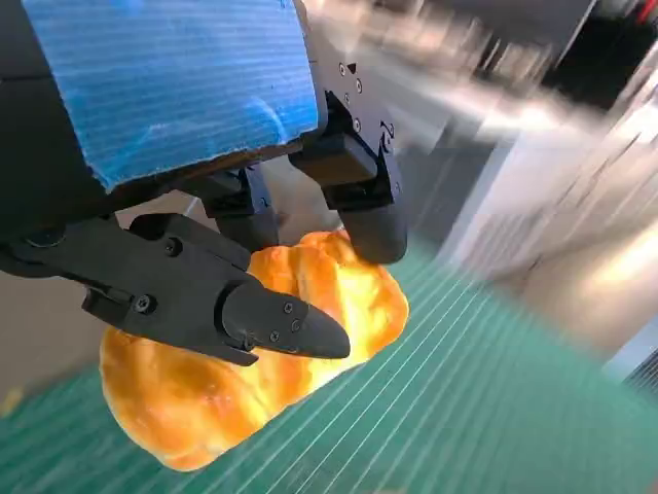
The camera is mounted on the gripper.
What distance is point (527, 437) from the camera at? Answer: about 0.244 m
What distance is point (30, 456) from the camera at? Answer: about 0.159 m
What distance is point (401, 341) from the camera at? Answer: about 0.281 m
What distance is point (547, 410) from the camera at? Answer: about 0.269 m
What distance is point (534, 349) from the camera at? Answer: about 0.322 m
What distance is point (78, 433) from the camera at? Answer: about 0.171 m
